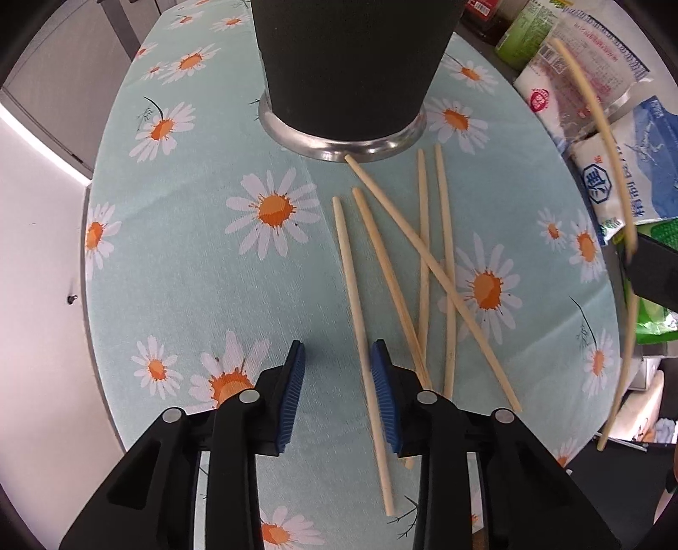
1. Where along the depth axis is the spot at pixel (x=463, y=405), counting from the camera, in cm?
About 12.9cm.
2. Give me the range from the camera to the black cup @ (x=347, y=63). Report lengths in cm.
About 8.3cm.
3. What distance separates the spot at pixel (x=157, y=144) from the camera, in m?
About 0.143m.
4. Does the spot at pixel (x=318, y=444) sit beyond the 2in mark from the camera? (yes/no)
Yes.
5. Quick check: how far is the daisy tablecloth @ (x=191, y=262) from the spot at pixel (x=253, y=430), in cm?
About 10.5cm.
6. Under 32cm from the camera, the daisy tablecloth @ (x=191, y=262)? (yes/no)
Yes.
